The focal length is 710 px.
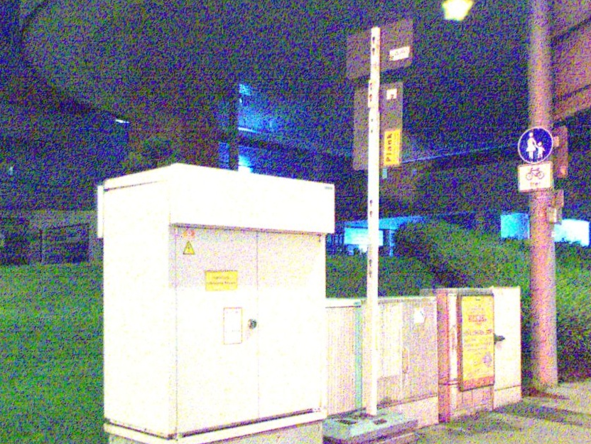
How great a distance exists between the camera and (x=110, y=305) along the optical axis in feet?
13.9

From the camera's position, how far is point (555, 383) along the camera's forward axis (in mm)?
8405

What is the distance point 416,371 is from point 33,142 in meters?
48.8

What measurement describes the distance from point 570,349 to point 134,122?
142 ft

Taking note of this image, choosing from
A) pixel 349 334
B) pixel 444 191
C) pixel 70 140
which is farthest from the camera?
pixel 70 140

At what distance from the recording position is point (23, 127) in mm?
49667

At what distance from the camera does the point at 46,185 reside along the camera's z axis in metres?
50.4

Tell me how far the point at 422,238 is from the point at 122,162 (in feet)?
23.2

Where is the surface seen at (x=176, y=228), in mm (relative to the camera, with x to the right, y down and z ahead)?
(-664, 38, 3875)

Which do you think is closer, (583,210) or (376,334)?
(376,334)

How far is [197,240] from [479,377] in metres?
3.91

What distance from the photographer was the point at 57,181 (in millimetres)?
62563

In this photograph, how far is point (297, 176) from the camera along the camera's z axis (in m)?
4.49

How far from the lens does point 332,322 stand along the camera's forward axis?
5.34m

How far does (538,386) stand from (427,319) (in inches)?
105

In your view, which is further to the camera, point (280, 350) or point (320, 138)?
point (320, 138)

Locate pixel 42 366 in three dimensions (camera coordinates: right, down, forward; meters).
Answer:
(-2.37, 1.29, 6.41)

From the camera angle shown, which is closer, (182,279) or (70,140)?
(182,279)

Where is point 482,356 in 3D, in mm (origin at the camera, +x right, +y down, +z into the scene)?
(1802, 1257, 6895)

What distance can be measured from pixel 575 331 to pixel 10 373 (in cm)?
684

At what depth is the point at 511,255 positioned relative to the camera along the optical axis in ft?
41.5

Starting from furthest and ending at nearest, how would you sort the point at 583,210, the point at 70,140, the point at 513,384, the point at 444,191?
the point at 583,210
the point at 70,140
the point at 444,191
the point at 513,384

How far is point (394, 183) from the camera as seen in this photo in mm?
50949
